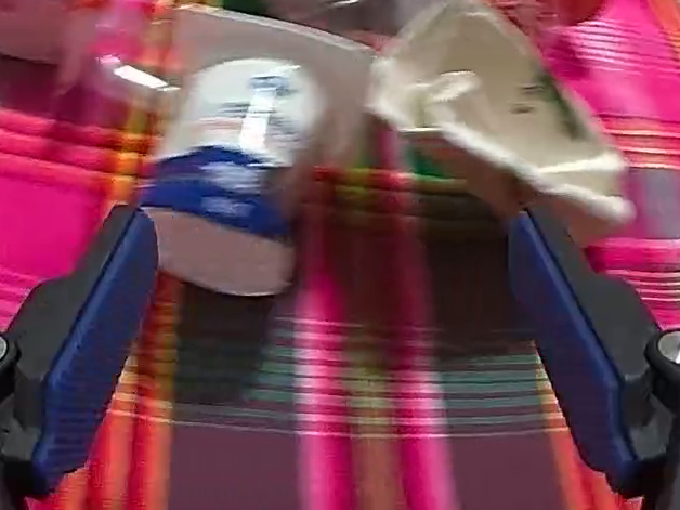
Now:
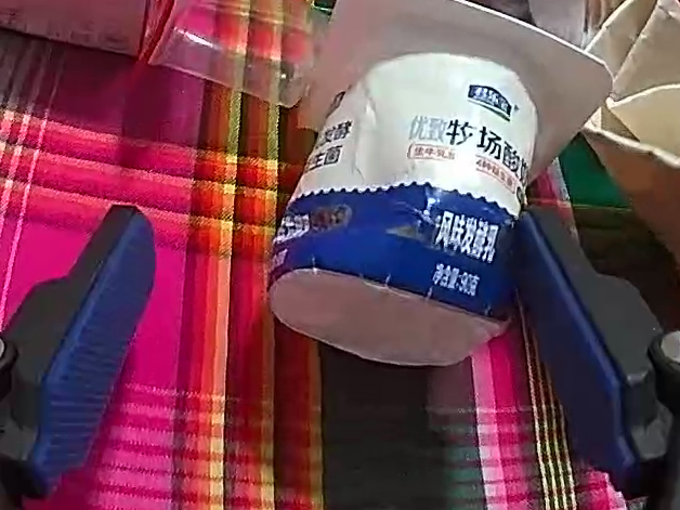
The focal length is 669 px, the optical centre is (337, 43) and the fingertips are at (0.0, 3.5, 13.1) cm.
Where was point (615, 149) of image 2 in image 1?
[409, 128]
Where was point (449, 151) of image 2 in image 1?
[236, 122]
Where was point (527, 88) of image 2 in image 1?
[308, 77]
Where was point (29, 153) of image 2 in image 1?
out of view
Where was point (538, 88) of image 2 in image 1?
[315, 76]
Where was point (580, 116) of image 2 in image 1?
[355, 96]
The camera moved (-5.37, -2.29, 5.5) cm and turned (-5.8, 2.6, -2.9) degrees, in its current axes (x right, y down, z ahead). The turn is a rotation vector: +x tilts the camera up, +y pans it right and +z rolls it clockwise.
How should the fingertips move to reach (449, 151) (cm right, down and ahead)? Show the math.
In image 1: (236, 122)
Lens distortion: small
With the camera's turn undone = (236, 122) rotated by (5.8, -2.6, 2.9) degrees = (203, 48)
Shift in x = 203 − 449 = -246 px
Pixels from centre = 203 − 337 = -134 px
Depth = (focal length × move right − pixels from centre × move ahead) ÷ shift = (669 × (-5.37) − (-134) × 5.5) ÷ (-246) = (-3592.53 − (-737)) ÷ (-246) = -2855.53 ÷ (-246) = 11.6 cm
Right of the camera = (x − centre x) × depth ÷ focal length = (449 − 337) × 11.6 ÷ 669 = 1.9 cm
Down from the camera = (y − centre y) × depth ÷ focal length = (151 − 43) × 11.6 ÷ 669 = 1.9 cm
Offset = (right, down, depth) − fingertips = (1.9, 1.9, 11.6) − (0.0, 3.5, 13.1) = (1.9, -1.6, -1.5) cm
Between the fingers? no
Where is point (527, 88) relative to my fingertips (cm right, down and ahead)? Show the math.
In image 1: (308, 77)
Lens distortion: small
With the camera's turn undone = (308, 77) rotated by (5.8, -2.6, 2.9) degrees = (278, 7)
Shift in x = 278 − 527 = -249 px
Pixels from centre = 278 − 337 = -59 px
Depth = (focal length × move right − pixels from centre × move ahead) ÷ shift = (669 × (-5.37) − (-59) × 5.5) ÷ (-249) = (-3592.53 − (-324.5)) ÷ (-249) = -3268.03 ÷ (-249) = 13.1 cm
Right of the camera = (x − centre x) × depth ÷ focal length = (527 − 337) × 13.1 ÷ 669 = 3.7 cm
Down from the camera = (y − centre y) × depth ÷ focal length = (88 − 43) × 13.1 ÷ 669 = 0.9 cm
Offset = (right, down, depth) − fingertips = (3.7, 0.9, 13.1) − (0.0, 3.5, 13.1) = (3.7, -2.6, 0.0) cm
Between the fingers? no
